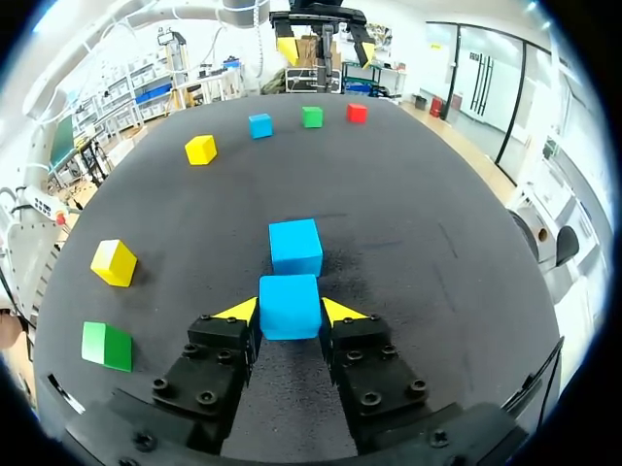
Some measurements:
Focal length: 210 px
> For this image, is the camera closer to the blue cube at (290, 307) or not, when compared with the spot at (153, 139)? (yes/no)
Yes
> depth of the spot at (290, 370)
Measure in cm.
9.8 cm
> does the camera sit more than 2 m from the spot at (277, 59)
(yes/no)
Yes
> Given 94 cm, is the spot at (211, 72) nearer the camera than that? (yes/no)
No
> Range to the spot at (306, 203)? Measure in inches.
7.5 in
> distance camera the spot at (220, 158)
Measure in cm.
25.4 cm
